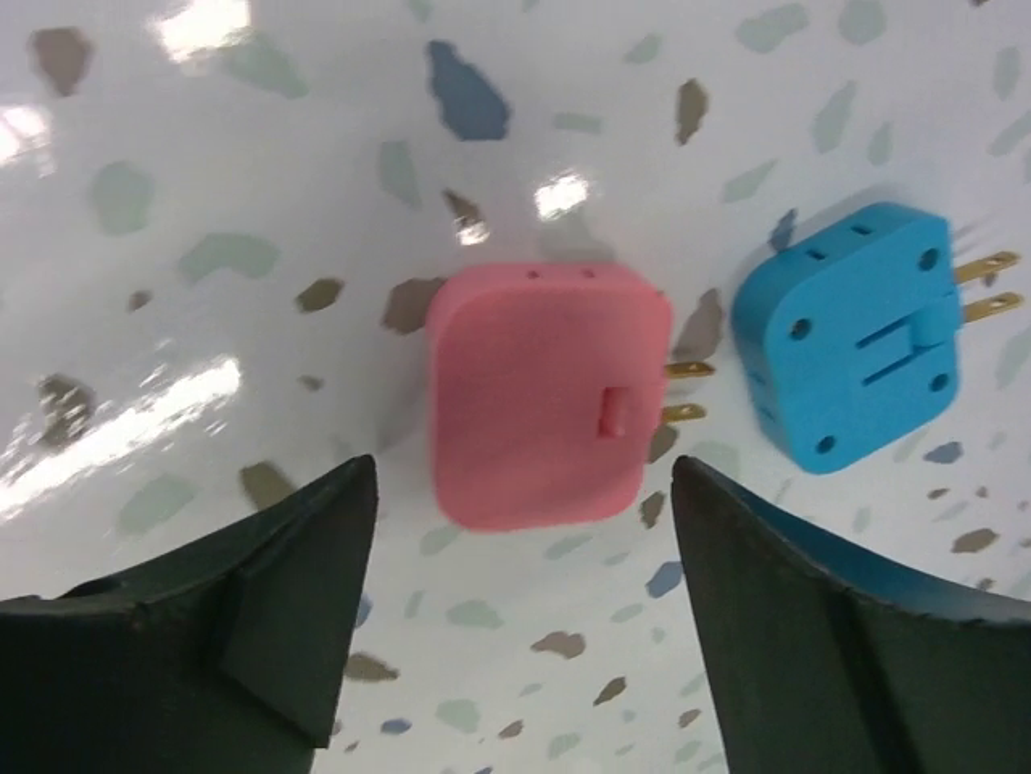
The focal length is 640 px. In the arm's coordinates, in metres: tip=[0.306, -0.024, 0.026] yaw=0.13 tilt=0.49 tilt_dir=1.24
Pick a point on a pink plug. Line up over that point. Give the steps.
Pink plug: at (546, 395)
Spot straight below the gripper: (520, 467)
Gap right in the picture ≈ 0.006 m
Gap up in the picture ≈ 0.019 m
Picture right, in the arm's axes = (cos(yaw), sin(yaw)) = (cos(0.13), sin(0.13)) = (0.992, 0.130)
Picture up, in the arm's axes = (-sin(yaw), cos(yaw)) = (-0.130, 0.992)
Move = gap right × picture right + gap up × picture up = 0.006 × (0.992, 0.130) + 0.019 × (-0.130, 0.992) = (0.003, 0.020) m
Target = tip + move = (0.306, -0.024) + (0.003, 0.020) = (0.309, -0.004) m
Length of the move = √(0.003² + 0.020²) = 0.02022 m
Lined up before the move (within 0.02 m)? 0.02022 ≥ 0.02, so no
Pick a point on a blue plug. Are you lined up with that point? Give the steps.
Blue plug: at (854, 345)
Spot straight below the gripper: (520, 467)
Gap right in the picture ≈ 0.087 m
Gap up in the picture ≈ 0.024 m
Picture right, in the arm's axes = (cos(yaw), sin(yaw)) = (cos(0.13), sin(0.13)) = (0.992, 0.130)
Picture up, in the arm's axes = (-sin(yaw), cos(yaw)) = (-0.130, 0.992)
Move = gap right × picture right + gap up × picture up = 0.087 × (0.992, 0.130) + 0.024 × (-0.130, 0.992) = (0.083, 0.035) m
Target = tip + move = (0.306, -0.024) + (0.083, 0.035) = (0.389, 0.011) m
Length of the move = √(0.083² + 0.035²) = 0.090 m
Lined up (within 0.02 m)? 0.090 ≥ 0.02, so no
